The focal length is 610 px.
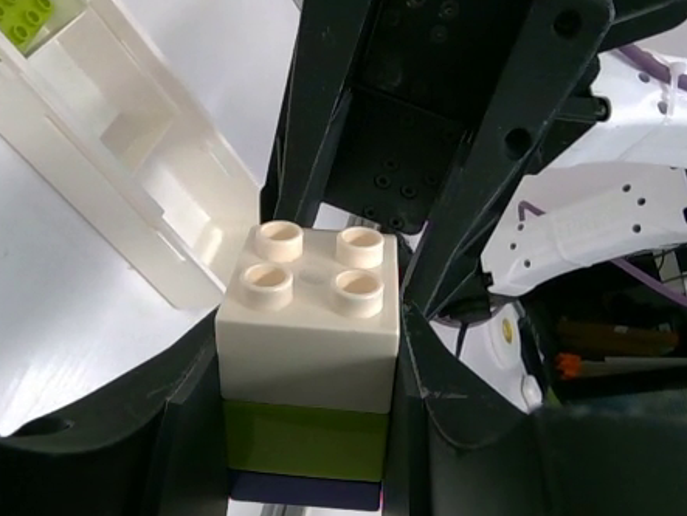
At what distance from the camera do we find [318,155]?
17.5 cm

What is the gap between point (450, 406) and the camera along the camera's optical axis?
0.268 feet

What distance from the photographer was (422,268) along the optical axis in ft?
0.553

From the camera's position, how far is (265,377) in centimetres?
11.4

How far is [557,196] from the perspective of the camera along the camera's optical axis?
0.903 meters

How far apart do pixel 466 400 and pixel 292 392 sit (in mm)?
41

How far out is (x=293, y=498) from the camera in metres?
0.128

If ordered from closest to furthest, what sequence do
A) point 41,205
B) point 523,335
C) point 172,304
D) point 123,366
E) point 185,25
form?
point 41,205, point 123,366, point 172,304, point 185,25, point 523,335

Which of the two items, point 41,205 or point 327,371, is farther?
point 41,205

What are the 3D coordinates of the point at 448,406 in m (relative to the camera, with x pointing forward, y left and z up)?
(0.082, -0.014, -0.020)

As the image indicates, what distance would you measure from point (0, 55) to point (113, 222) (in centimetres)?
11.8

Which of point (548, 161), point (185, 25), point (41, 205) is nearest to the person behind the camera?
point (548, 161)

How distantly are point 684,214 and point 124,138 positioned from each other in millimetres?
417

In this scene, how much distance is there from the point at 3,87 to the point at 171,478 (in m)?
0.318

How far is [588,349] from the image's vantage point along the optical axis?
4.260 m

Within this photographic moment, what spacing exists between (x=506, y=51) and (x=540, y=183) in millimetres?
752

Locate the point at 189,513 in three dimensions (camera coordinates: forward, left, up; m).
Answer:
(0.088, 0.022, -0.037)

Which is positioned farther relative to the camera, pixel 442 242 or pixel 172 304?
pixel 172 304

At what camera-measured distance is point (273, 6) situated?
0.650 m

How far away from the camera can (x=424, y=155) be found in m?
0.210

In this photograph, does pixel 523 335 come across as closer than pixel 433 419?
No

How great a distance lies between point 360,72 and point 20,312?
252 millimetres

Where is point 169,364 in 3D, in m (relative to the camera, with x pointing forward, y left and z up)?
(0.102, 0.029, -0.018)
